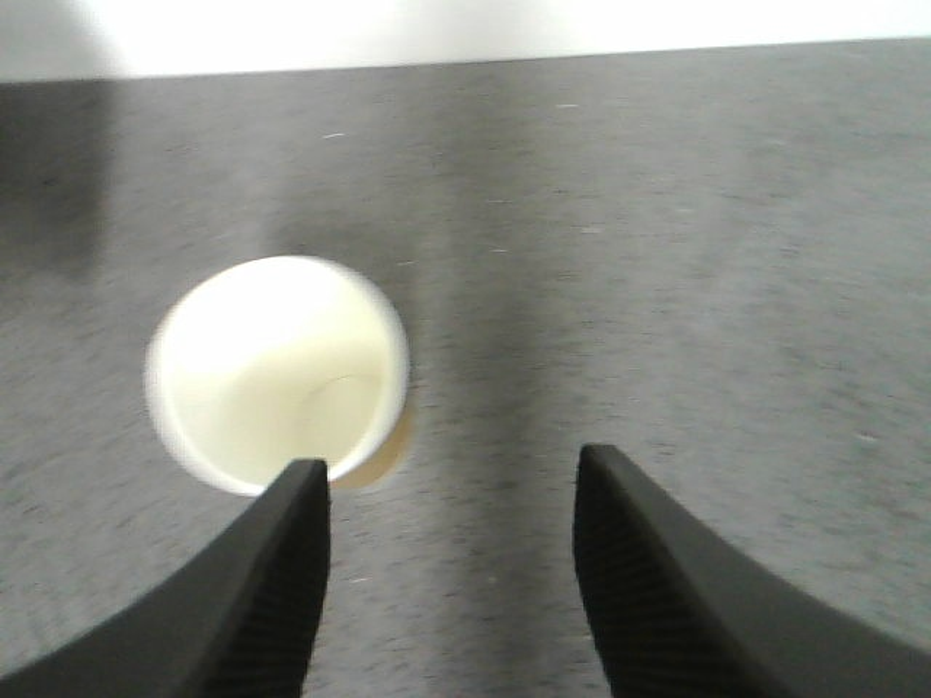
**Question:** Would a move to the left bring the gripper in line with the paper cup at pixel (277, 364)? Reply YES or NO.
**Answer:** YES

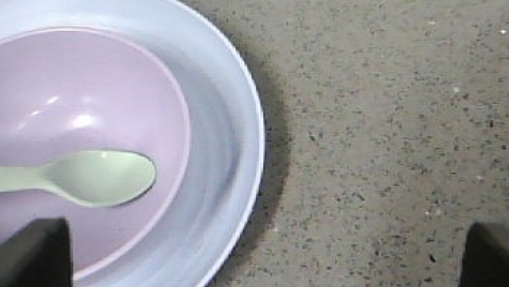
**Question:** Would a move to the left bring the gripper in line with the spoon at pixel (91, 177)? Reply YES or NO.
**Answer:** YES

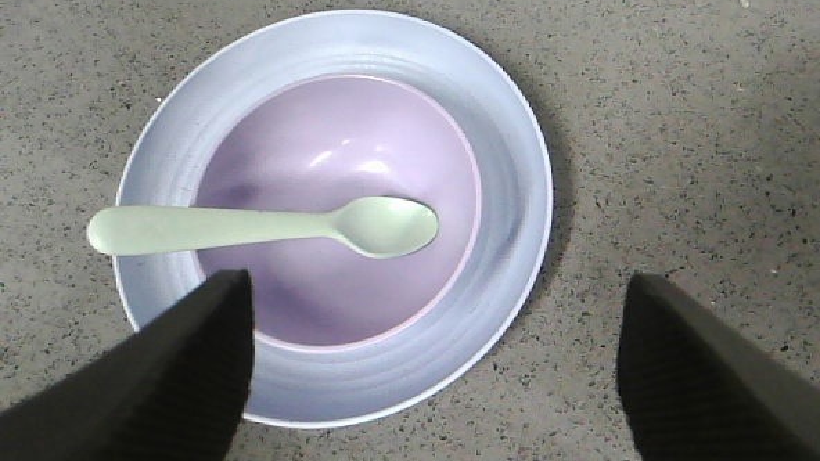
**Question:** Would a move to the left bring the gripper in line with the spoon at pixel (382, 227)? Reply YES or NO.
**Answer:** YES

